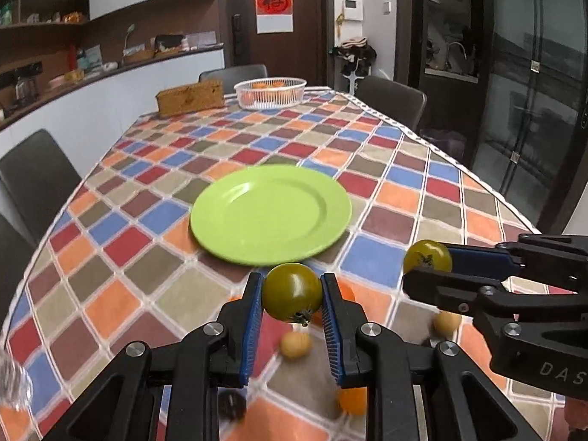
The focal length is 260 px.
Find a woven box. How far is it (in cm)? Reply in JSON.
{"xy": [190, 97], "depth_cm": 82.8}
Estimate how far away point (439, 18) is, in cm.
180.6
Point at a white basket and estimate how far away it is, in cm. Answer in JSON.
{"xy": [271, 93], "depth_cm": 79.8}
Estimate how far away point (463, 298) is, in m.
0.09
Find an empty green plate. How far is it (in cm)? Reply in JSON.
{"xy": [271, 214], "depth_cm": 35.8}
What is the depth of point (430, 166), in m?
0.48
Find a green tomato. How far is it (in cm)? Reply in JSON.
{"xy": [292, 293], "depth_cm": 10.1}
